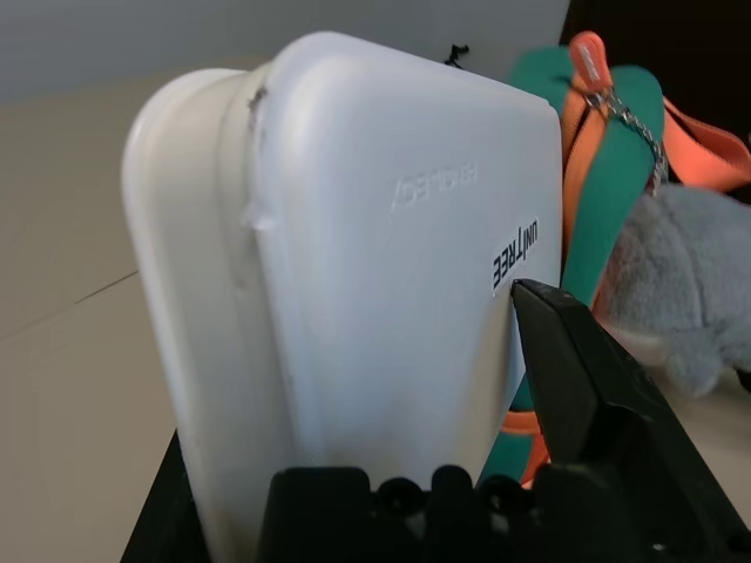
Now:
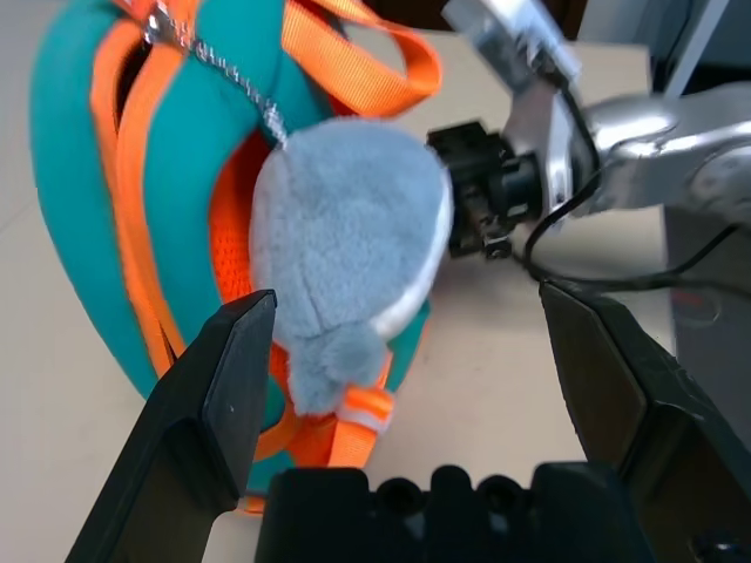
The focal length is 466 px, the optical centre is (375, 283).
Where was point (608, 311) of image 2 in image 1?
on the gripper
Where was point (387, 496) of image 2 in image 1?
on the gripper
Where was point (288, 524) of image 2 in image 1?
on the gripper
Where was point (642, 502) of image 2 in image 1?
on the gripper
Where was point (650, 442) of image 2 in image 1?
on the gripper
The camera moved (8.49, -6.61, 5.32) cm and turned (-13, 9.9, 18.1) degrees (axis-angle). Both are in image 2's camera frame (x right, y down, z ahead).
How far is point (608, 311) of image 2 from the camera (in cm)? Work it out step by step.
In image 1: it moves with the camera, so can't triangulate
Depth ≈ 9.8 cm
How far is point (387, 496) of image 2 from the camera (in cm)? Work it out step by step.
In image 1: it moves with the camera, so can't triangulate
Depth ≈ 6.7 cm
